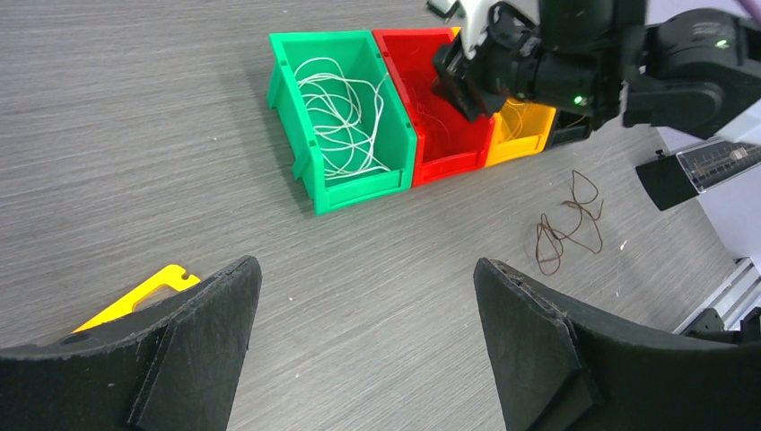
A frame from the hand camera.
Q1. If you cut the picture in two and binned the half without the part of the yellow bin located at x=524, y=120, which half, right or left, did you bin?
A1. left

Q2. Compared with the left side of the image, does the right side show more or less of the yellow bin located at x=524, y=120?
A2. more

